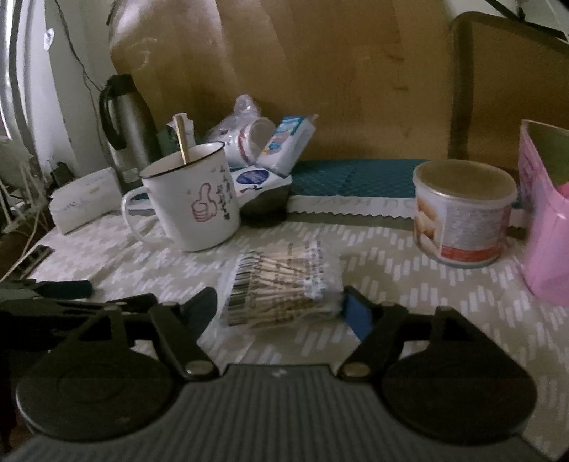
### Which is the closer of the two, the spot at pixel (303, 274) or the spot at pixel (218, 208)?
the spot at pixel (303, 274)

### Which is the closer of the two, the spot at pixel (130, 205) or the spot at pixel (231, 213)?
the spot at pixel (231, 213)

### Which is the closer of the two, the spot at pixel (114, 224) or the spot at pixel (188, 279)?
the spot at pixel (188, 279)

### Tell me the distance from the viewpoint to the spot at pixel (197, 25). Round it.
around 41 cm

### what's the real distance the spot at pixel (218, 208) to the spot at pixel (114, 224)
Round it.
around 24 cm

### Let me check the distance from the spot at pixel (197, 25) to the spot at pixel (303, 274). Round it.
around 56 cm

